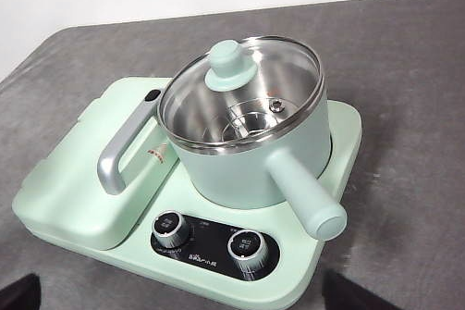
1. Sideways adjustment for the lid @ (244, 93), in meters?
Right 0.056 meters.
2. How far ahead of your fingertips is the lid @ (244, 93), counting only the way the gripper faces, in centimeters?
Approx. 27.3 centimeters.
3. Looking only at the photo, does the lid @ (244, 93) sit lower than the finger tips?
No.
